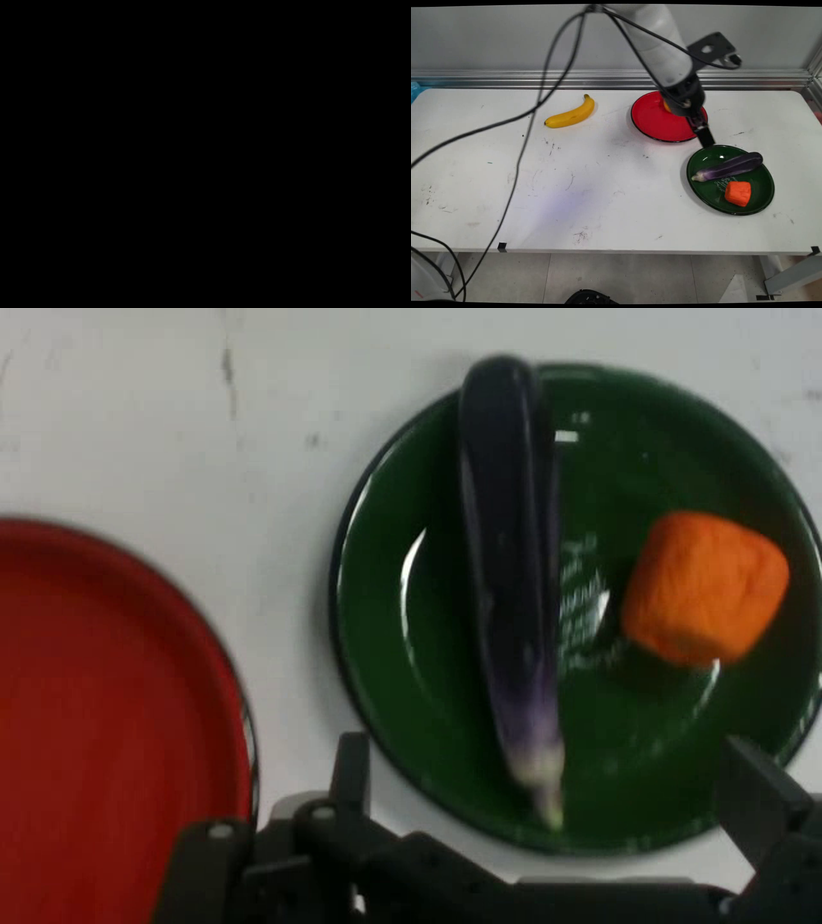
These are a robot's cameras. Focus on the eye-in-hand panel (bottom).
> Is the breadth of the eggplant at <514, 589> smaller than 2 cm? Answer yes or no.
no
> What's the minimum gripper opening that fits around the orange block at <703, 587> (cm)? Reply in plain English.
The width of the orange block at <703, 587> is 5.9 cm.
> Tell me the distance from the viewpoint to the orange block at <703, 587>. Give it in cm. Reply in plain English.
Along the camera's viewing axis, the orange block at <703, 587> is 31.3 cm out.
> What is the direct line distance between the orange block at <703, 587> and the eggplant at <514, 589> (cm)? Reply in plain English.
The vector from the orange block at <703, 587> to the eggplant at <514, 589> has a length of 7.5 cm.
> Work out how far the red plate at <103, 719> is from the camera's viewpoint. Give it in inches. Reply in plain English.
In this image, the depth of the red plate at <103, 719> is roughly 13.7 in.
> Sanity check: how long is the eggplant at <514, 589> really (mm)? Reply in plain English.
In real life, the eggplant at <514, 589> is about 180 mm long.
